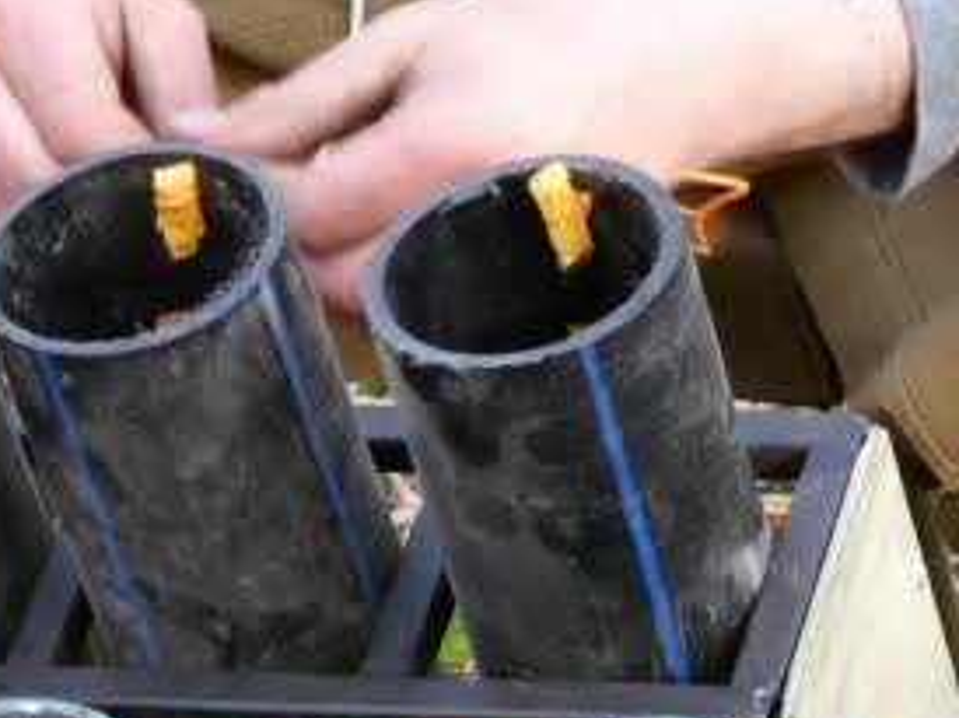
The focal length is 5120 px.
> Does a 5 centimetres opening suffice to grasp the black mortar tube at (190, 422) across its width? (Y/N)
N
